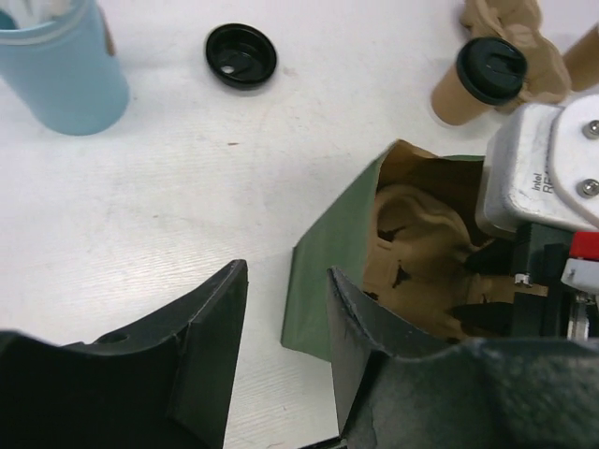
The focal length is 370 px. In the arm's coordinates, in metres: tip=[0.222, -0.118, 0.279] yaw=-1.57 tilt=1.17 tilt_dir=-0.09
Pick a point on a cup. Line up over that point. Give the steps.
Cup: at (483, 79)
Going straight down, the gripper lands at: (239, 309)
Error right in the image ~ 0.253 m
Error up in the image ~ 0.256 m
Image right, in the arm's axes = (cos(yaw), sin(yaw)) = (cos(-1.57), sin(-1.57)) = (0.001, -1.000)
Image up, in the arm's axes = (-sin(yaw), cos(yaw)) = (1.000, 0.001)
Move = error right * image right + error up * image up = 0.253 * (0.001, -1.000) + 0.256 * (1.000, 0.001) = (0.256, -0.253) m
Goal = tip + move = (0.222, -0.118) + (0.256, -0.253) = (0.478, -0.371) m
Distance to move = sqrt(0.256**2 + (-0.253)**2) = 0.360 m
Lined up to begin with (within 0.02 m)? 0.360 >= 0.02, so no
